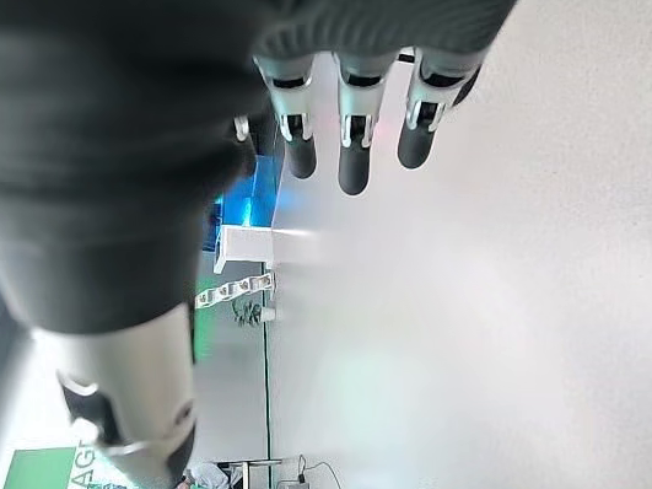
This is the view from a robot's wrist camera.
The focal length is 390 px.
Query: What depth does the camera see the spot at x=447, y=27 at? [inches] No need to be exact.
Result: 3 inches.
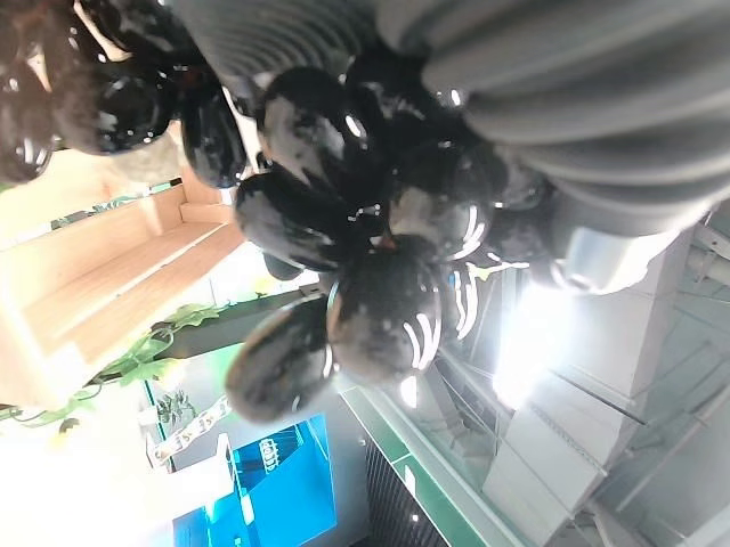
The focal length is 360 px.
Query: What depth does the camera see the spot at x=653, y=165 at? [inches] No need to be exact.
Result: 2 inches.
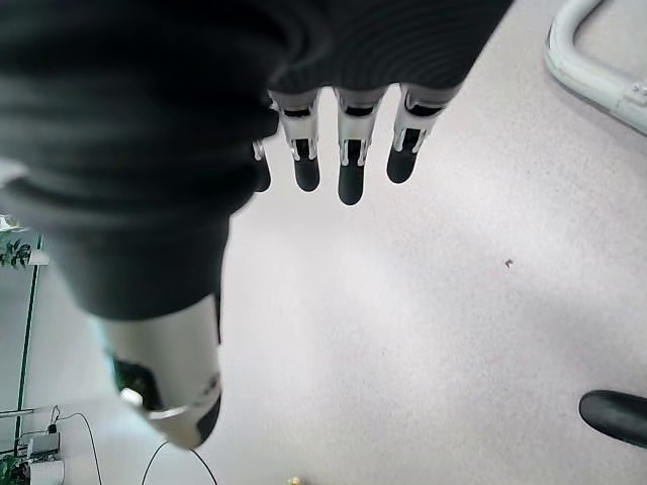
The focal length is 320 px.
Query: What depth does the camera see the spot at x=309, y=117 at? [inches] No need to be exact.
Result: 5 inches.
